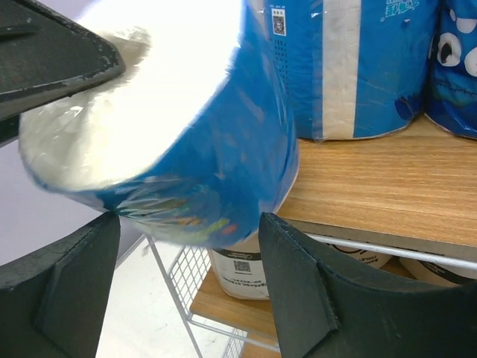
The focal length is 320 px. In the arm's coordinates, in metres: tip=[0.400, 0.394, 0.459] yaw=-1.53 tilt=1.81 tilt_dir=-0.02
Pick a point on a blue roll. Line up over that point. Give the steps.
Blue roll: pixel (470, 95)
Where the gripper would land: (188, 218)
Gap right in the image ≈ 0.167 m
Gap up in the image ≈ 0.068 m
Image right, in the arm's axes = (cos(yaw), sin(yaw)) = (cos(-1.53), sin(-1.53)) = (0.041, -0.999)
Image up, in the arm's axes = (-sin(yaw), cos(yaw)) = (0.999, 0.041)
Move = gap right × image right + gap up × image up = 0.167 × (0.041, -0.999) + 0.068 × (0.999, 0.041) = (0.075, -0.164) m
New position = tip + move = (0.400, 0.394) + (0.075, -0.164) = (0.475, 0.230) m
Distance to move = √(0.075² + (-0.164)²) = 0.180 m
Lined up before moving (within 0.02 m)? 0.180 ≥ 0.02, so no
